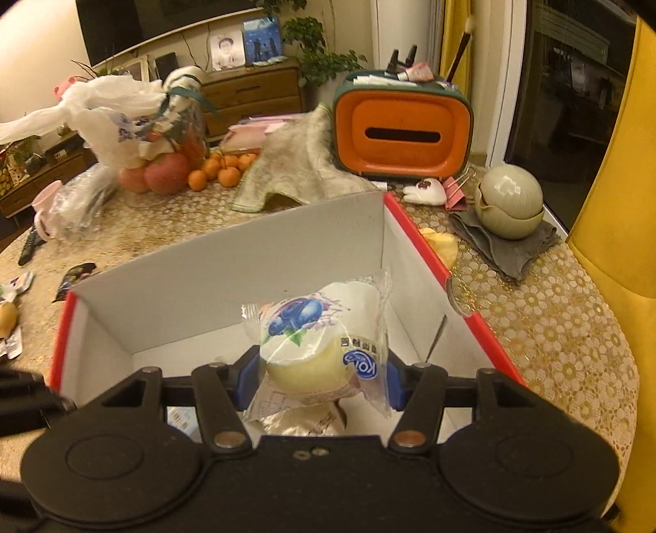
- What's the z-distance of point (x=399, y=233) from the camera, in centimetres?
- About 21.6 centimetres.
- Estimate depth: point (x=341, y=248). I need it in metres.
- About 0.257 metres.
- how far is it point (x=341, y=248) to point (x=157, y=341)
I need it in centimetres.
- About 20.1 centimetres.
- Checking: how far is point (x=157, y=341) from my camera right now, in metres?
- About 0.269 metres.
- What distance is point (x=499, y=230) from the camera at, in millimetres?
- About 306 millimetres.
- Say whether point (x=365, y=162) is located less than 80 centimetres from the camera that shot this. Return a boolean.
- True
